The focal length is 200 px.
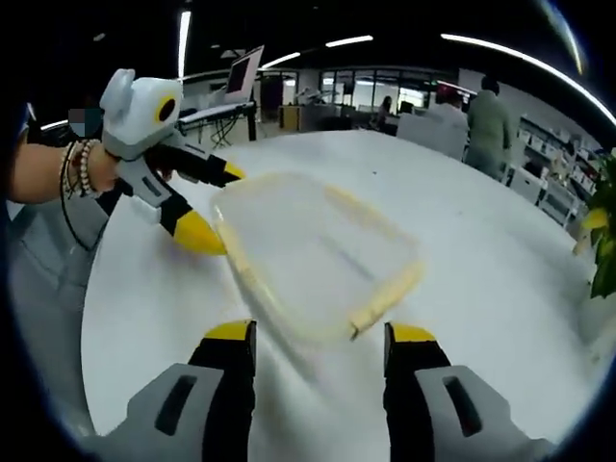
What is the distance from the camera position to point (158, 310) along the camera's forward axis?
14.7cm

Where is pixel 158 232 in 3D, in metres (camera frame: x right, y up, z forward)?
(-0.241, 0.003, 0.243)

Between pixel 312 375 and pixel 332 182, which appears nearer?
pixel 312 375

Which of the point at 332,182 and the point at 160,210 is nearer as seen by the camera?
the point at 160,210

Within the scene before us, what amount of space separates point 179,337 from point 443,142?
1.392 metres

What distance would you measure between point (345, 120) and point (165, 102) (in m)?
5.340

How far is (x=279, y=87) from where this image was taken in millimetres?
4673

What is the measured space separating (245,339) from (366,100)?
6254mm

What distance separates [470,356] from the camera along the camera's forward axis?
119mm

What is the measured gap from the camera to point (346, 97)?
14.946 feet

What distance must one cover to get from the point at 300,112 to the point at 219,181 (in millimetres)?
5038

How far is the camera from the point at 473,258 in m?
0.221

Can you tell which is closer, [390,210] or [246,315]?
[246,315]

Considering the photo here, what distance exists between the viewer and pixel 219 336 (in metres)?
0.083

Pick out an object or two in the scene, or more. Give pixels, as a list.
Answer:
- latch [385, 299]

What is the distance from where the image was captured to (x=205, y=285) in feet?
0.590

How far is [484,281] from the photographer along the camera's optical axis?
7.38 inches

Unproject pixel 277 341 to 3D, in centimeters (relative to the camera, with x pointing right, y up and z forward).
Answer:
(-3.0, -8.4, 14.3)
